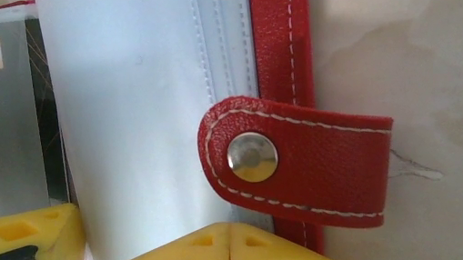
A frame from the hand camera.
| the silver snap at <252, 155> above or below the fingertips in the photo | above |
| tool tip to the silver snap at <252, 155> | 1.5 inches |
